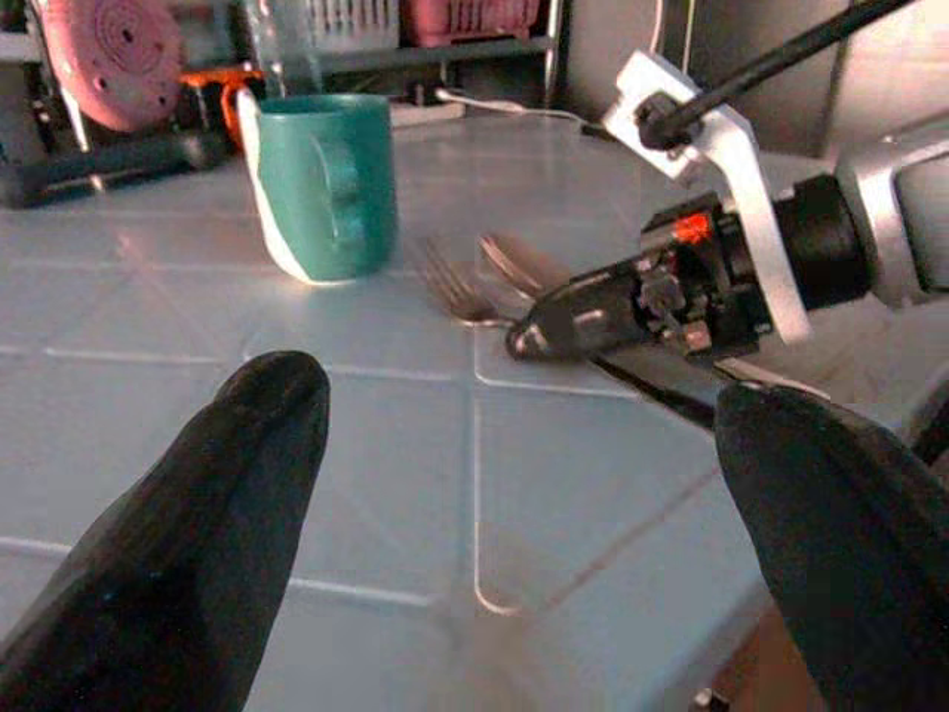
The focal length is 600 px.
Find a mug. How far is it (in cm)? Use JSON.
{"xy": [319, 184], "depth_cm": 29.4}
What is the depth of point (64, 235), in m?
0.44
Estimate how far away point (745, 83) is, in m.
0.17
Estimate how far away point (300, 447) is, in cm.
8.5
